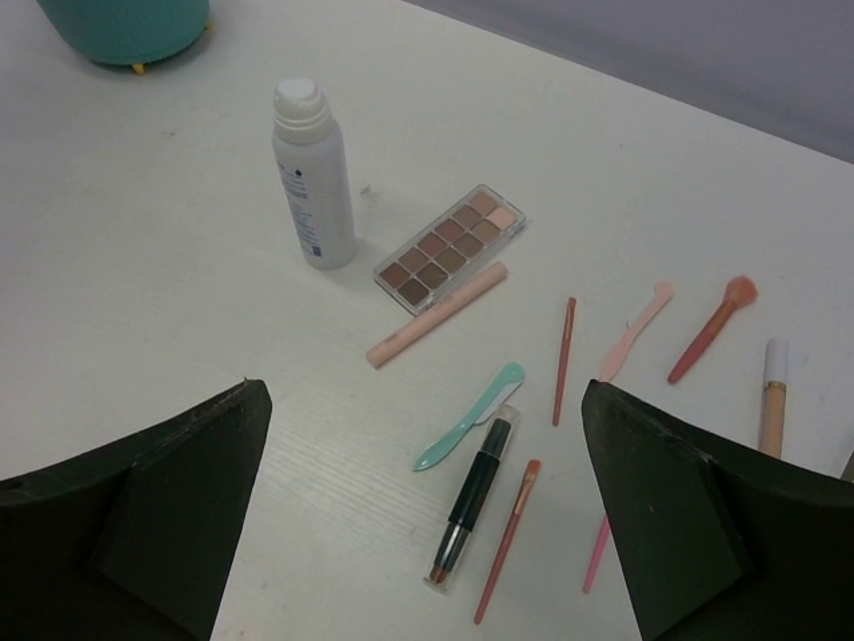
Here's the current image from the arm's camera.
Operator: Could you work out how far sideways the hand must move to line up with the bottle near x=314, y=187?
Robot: Close to 7.0 cm left.
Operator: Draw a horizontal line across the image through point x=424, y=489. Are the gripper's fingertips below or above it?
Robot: The gripper's fingertips appear above point x=424, y=489 in the image.
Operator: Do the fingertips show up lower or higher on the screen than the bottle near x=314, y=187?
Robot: In the 2D image, the fingertips appear lower than the bottle near x=314, y=187.
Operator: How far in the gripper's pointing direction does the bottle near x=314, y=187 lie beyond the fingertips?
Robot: Something like 19.7 cm.
